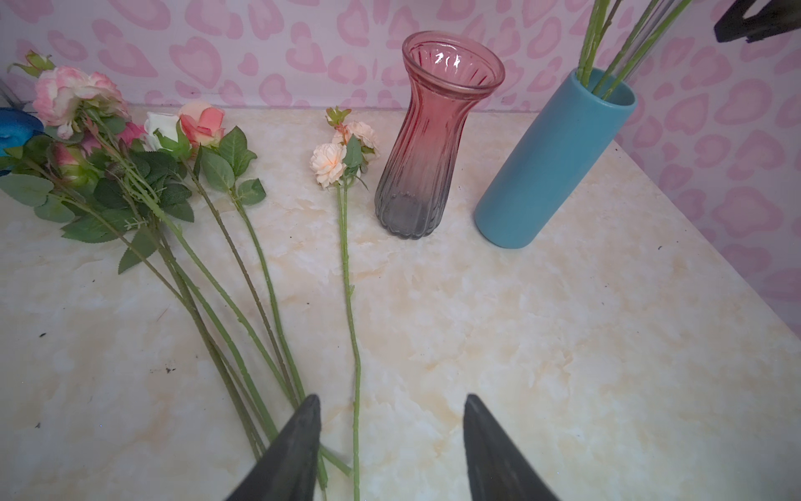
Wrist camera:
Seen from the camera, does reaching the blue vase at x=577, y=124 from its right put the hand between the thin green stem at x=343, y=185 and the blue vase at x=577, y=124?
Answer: no
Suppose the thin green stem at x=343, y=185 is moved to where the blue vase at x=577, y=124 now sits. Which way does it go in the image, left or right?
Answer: right
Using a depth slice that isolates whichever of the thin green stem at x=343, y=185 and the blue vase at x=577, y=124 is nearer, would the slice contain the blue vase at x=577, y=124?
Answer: yes
